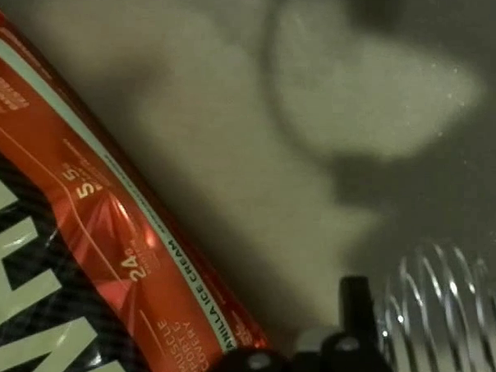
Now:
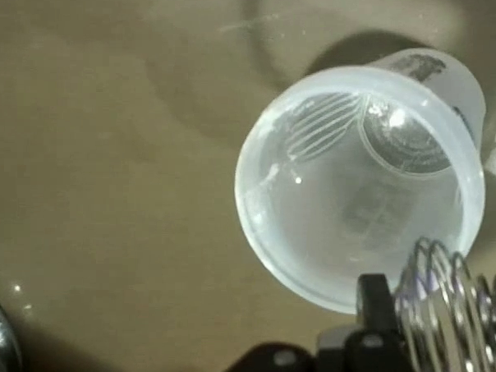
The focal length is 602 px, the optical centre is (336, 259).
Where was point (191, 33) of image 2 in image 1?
out of view
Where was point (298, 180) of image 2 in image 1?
out of view
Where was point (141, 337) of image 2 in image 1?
out of view
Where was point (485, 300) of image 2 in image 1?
moved
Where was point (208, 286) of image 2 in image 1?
out of view
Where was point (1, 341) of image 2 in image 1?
out of view
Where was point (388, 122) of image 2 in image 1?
out of view
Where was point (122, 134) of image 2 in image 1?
out of view
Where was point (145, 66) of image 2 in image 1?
out of view
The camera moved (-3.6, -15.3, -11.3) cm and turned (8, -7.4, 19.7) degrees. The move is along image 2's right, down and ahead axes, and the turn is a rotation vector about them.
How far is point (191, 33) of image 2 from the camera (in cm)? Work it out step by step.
Match in image 1: out of view, so can't triangulate
Depth by eye ~ 35.0 cm
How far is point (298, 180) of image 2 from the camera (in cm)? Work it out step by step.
Match in image 1: out of view, so can't triangulate
Depth by eye ~ 27.0 cm
